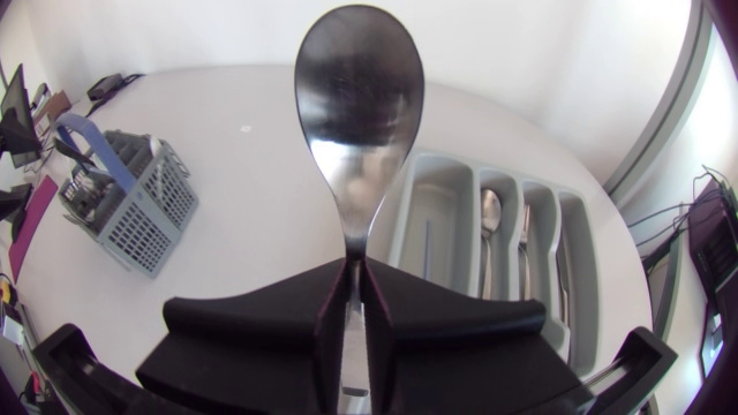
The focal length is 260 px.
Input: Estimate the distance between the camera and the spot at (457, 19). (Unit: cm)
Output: 43.7
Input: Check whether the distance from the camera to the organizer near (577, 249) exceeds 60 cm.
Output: No.
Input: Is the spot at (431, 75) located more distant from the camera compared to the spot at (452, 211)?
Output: Yes.
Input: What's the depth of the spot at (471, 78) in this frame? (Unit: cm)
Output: 53.6
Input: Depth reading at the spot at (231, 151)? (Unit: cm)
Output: 41.0
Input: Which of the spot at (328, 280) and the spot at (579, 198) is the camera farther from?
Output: spot at (579, 198)
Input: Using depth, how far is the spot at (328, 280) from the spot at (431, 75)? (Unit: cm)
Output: 60.7
